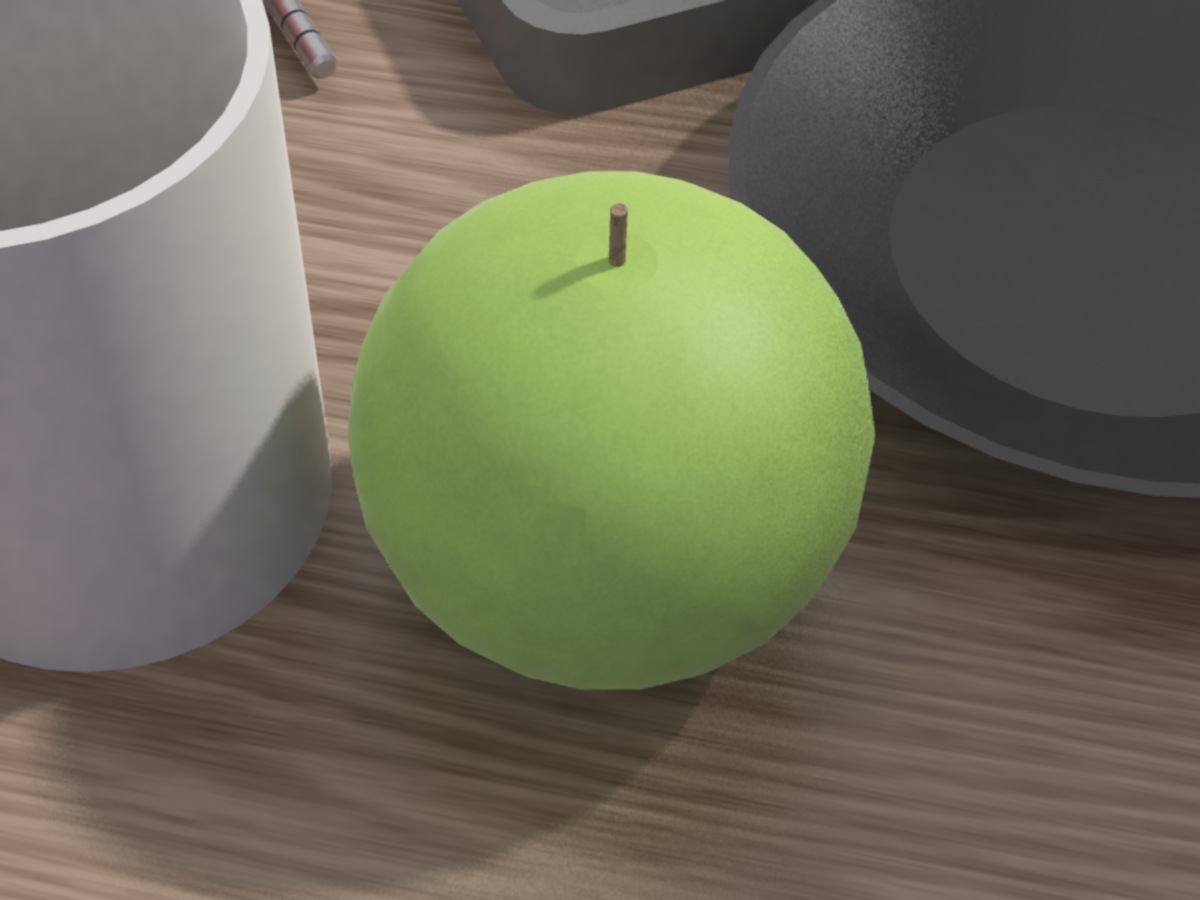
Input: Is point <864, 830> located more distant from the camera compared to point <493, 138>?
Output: No
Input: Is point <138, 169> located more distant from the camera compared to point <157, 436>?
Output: Yes
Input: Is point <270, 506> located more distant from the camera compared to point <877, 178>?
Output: No
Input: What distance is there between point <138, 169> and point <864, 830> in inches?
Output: 6.5 inches
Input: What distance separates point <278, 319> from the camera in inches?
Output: 11.5 inches
